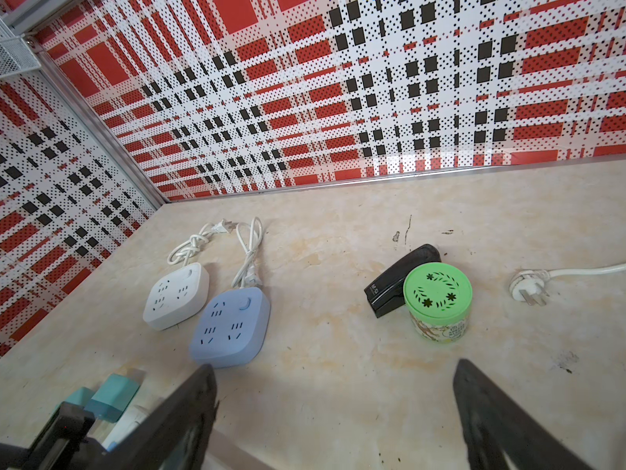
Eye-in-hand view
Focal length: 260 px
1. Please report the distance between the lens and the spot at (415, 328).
Looks like 30.1 cm.
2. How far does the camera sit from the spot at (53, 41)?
It's about 62.2 cm away.
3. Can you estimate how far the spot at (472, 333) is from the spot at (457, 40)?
40.4 cm or so.
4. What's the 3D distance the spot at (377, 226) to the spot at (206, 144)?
Somewhere around 50.8 cm.
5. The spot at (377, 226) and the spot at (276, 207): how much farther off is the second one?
Approximately 16.1 cm.
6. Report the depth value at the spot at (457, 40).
I'd say 38.9 cm.
